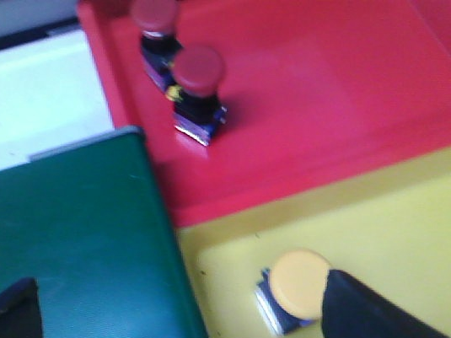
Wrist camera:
<question>To slide the red plastic tray at column 335, row 92 away from the centre of the photo, which side of it should I push, right or left?</question>
<answer>left</answer>
<question>The red plastic tray at column 335, row 92 would end up on which side, left or right, if the picture were turned through 180°?</question>
<answer>left</answer>
